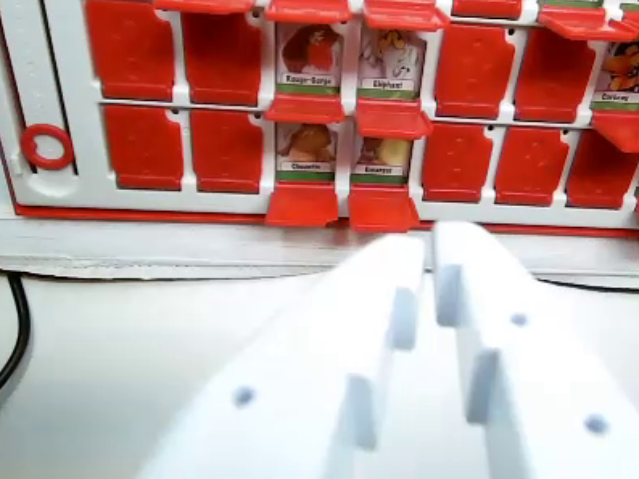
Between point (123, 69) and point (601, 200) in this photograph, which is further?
point (601, 200)

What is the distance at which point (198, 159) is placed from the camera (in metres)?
0.231

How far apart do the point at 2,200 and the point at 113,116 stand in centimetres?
7.2

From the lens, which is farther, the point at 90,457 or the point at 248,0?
the point at 90,457

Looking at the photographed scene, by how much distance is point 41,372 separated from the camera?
254 millimetres

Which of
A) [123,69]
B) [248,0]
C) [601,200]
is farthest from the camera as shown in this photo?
[601,200]

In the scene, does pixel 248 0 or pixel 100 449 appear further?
pixel 100 449

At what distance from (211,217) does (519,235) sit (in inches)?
5.51

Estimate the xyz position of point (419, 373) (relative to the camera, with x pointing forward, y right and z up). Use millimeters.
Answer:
(265, 47, -63)

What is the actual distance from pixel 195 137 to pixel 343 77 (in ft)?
0.210

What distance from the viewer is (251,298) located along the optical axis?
26.3cm

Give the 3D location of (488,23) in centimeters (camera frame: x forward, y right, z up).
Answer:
(19.5, 6.2, 8.0)

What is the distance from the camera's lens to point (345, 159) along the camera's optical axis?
0.762ft

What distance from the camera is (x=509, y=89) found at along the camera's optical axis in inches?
8.30

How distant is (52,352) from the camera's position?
0.256 m

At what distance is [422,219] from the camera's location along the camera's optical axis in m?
0.245

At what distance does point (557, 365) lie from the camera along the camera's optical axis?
0.223 ft

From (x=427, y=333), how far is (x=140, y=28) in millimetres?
182

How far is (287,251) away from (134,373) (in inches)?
3.24

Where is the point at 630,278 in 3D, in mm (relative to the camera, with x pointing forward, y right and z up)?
(259, 148, -19)

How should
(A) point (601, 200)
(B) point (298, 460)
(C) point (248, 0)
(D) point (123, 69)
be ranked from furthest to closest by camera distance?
(A) point (601, 200) > (D) point (123, 69) > (C) point (248, 0) > (B) point (298, 460)

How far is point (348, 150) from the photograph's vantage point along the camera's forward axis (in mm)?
229

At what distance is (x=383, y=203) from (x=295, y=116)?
0.180 feet
